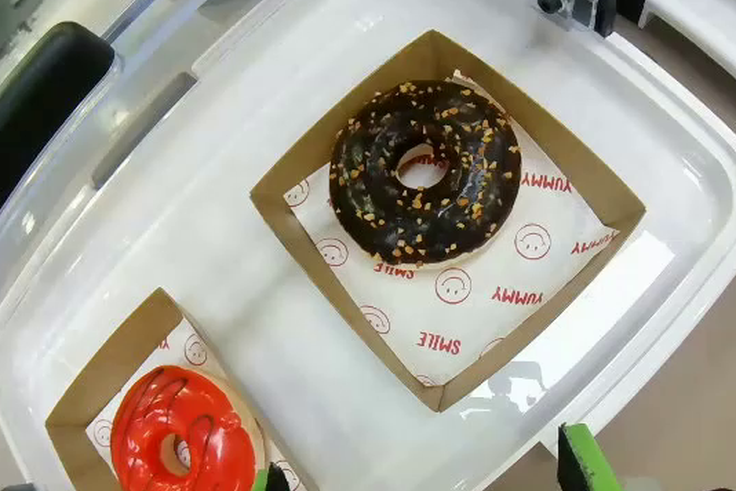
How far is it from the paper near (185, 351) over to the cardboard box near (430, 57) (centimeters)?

20.7 centimetres

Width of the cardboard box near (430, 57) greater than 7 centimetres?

yes

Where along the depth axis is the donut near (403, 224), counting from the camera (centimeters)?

21.9 centimetres

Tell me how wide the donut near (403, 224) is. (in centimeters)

8.9 centimetres

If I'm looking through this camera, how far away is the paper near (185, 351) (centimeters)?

26.5 centimetres

